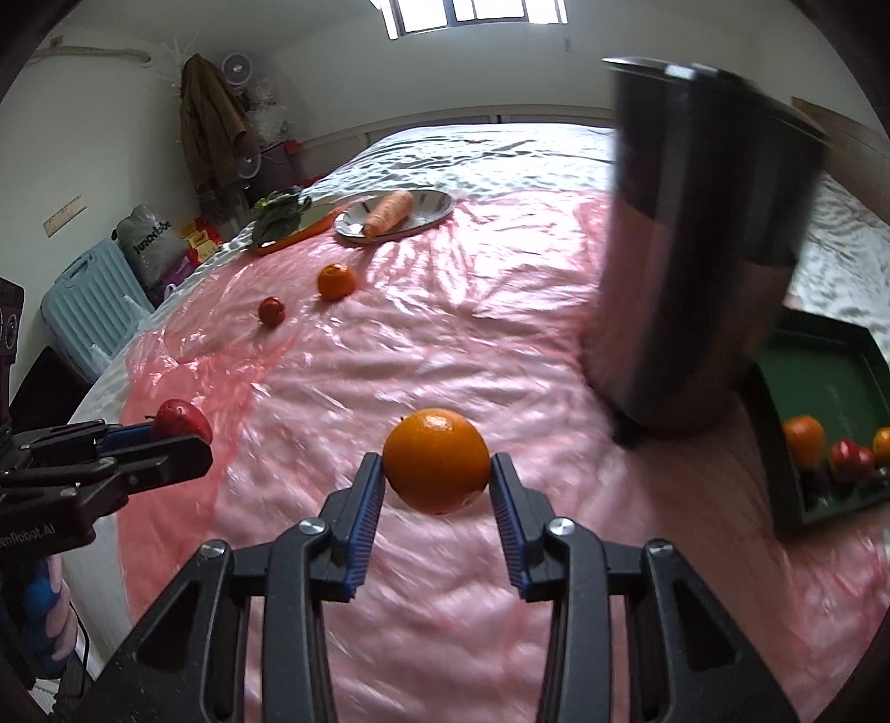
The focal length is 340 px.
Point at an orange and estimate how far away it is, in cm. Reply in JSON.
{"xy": [437, 460], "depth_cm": 10.5}
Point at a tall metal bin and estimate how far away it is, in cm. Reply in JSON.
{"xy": [695, 238], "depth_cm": 10.9}
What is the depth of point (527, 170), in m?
0.58
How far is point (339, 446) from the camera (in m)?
0.22
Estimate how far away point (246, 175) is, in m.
1.53
